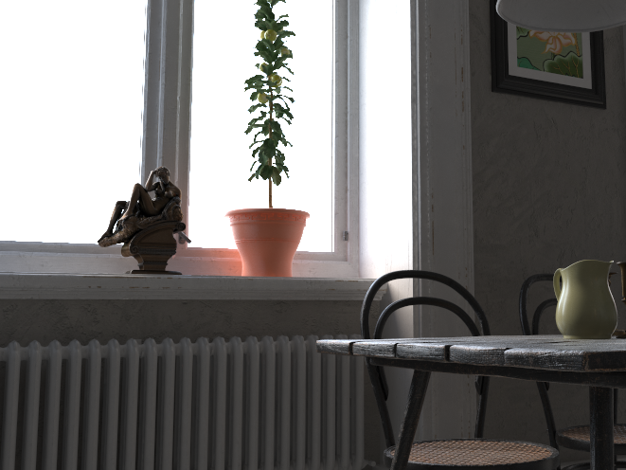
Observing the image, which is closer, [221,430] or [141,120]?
[221,430]

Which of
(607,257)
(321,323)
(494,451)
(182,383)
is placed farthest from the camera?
(607,257)

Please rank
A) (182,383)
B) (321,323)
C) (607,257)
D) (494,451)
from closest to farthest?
(494,451) → (182,383) → (321,323) → (607,257)

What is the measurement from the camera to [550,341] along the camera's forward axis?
1.60 m

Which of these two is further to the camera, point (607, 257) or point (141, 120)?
point (607, 257)

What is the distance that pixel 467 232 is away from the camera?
8.74 ft

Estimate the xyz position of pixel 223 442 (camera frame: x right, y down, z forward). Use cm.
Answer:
(-25, 58, 243)

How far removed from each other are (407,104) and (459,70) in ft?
0.72

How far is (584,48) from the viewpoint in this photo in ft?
9.78

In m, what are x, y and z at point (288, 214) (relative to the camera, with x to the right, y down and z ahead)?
(-0.07, -0.06, 2.61)

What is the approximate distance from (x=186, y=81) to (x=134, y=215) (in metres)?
0.53

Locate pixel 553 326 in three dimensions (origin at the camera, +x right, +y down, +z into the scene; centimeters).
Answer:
(82, 31, 281)

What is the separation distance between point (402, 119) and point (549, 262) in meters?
0.72

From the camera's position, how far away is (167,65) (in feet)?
8.93

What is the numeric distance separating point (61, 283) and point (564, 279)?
52.4 inches

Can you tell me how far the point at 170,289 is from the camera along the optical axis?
8.07 feet

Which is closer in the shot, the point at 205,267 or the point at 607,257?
the point at 205,267

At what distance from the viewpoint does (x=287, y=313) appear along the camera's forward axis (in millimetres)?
2654

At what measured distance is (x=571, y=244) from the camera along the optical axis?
113 inches

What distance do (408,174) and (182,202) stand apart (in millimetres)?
726

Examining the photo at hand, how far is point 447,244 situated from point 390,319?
31 cm

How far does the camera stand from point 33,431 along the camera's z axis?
2.23 metres

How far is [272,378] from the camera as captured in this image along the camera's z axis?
2.50 meters
